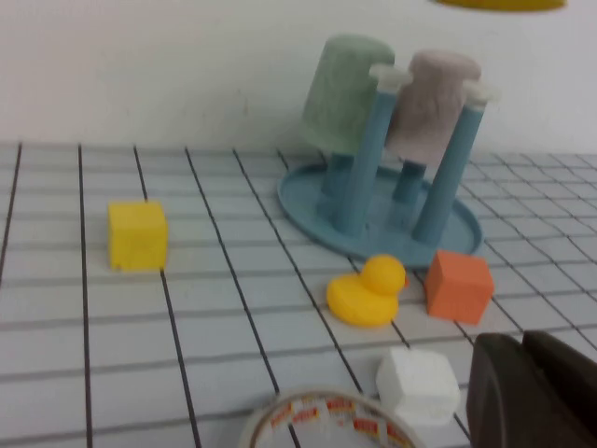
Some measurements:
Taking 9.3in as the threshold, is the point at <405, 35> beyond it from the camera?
Yes.
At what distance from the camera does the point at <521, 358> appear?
About 3.8in.
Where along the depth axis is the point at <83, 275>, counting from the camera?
About 14.0in.
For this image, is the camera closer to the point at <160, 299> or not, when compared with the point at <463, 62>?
Yes.
